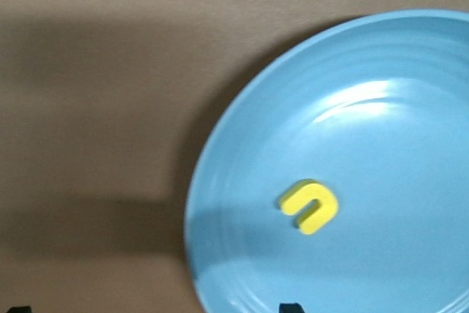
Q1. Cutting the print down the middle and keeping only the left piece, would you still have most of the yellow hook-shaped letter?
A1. no

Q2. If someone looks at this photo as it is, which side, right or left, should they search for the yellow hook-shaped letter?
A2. right

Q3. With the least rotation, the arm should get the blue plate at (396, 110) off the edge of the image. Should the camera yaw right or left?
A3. left

